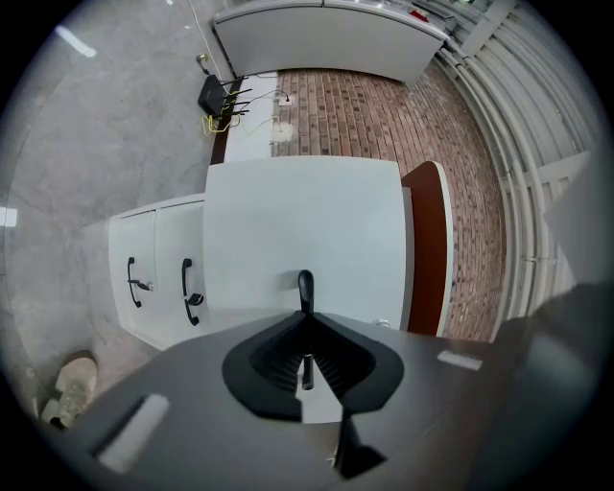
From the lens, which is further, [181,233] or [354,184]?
[181,233]

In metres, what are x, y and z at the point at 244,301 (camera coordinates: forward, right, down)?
(0.121, -0.058, 0.054)

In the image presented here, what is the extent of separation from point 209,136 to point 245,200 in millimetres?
972

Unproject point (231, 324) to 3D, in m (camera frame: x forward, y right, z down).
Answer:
(0.121, -0.074, 0.080)

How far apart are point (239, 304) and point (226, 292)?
0.65 inches

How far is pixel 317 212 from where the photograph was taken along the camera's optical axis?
121mm

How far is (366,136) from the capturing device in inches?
30.01

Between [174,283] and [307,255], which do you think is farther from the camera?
[174,283]

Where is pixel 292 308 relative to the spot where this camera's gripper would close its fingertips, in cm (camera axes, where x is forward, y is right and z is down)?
(1.0, -2.1, 0.4)

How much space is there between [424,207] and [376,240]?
0.390 feet

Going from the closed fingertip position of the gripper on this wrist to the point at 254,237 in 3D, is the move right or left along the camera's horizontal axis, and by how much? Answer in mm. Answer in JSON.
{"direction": "left", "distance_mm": 53}

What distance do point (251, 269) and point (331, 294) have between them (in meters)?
0.073

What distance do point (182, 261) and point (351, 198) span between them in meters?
0.269

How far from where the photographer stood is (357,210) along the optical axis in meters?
0.122

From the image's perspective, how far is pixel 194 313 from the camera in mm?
200

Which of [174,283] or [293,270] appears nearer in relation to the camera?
[293,270]

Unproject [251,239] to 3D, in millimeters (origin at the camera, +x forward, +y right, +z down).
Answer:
(121, -48, -3)

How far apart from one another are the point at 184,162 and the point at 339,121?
927 mm

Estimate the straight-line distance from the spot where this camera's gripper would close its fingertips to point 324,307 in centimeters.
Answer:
1.3

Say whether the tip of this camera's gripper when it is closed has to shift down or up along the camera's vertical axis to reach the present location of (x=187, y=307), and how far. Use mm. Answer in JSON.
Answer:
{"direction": "down", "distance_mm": 56}

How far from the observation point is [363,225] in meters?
0.122

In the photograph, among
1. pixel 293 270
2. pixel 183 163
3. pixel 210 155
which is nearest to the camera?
pixel 293 270

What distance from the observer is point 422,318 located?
0.506 feet

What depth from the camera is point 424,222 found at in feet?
0.548

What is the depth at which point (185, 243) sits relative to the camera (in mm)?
198

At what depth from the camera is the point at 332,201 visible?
0.122 m

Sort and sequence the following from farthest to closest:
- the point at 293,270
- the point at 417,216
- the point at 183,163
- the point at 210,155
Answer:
the point at 210,155 → the point at 183,163 → the point at 417,216 → the point at 293,270
